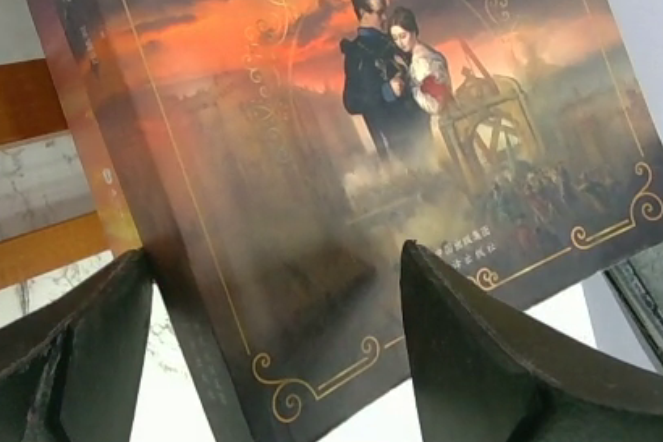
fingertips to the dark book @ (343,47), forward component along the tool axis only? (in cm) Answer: 4.1cm.
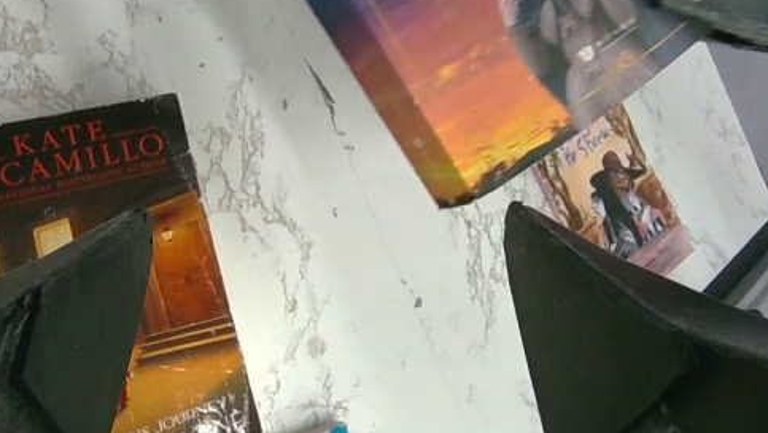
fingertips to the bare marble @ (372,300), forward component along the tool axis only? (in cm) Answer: 10.3cm.
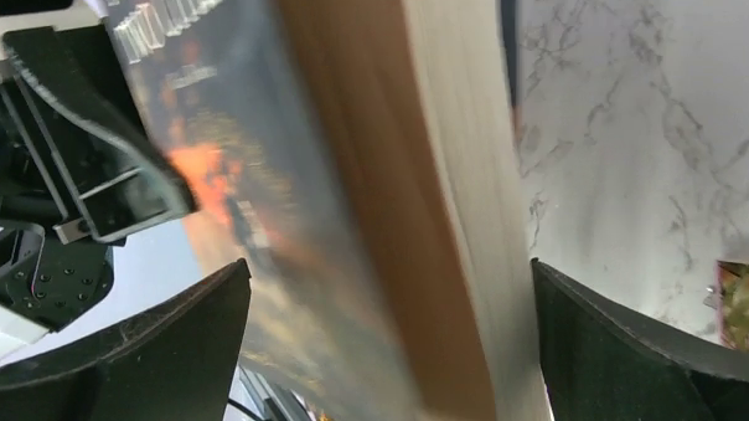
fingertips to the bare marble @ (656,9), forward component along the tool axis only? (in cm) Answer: 6.8cm.
